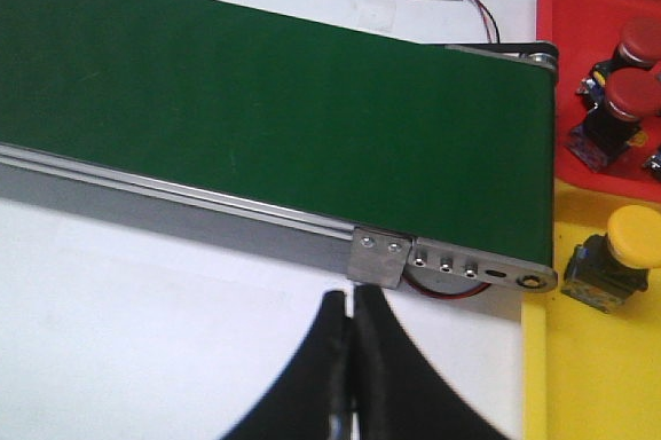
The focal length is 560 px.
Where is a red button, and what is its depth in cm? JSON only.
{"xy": [646, 37], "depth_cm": 39.2}
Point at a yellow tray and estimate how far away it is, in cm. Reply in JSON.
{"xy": [621, 383], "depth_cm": 34.1}
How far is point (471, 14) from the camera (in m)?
0.51
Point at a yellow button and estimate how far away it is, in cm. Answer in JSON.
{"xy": [642, 237], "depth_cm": 30.8}
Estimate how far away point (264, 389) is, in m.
0.33
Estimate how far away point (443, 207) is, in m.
0.32
